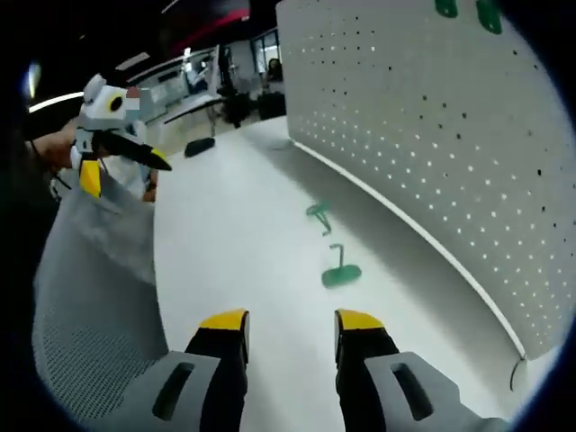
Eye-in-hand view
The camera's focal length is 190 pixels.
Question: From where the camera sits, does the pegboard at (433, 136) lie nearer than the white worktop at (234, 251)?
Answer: yes

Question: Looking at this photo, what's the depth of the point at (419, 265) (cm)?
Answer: 20.2 centimeters

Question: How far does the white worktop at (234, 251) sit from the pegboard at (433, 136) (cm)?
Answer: 28.7 centimeters

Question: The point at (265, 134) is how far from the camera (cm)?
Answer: 51.4 centimeters

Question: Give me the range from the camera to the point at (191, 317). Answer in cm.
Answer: 17.9 centimeters

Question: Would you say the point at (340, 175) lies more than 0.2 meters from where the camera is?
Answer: yes

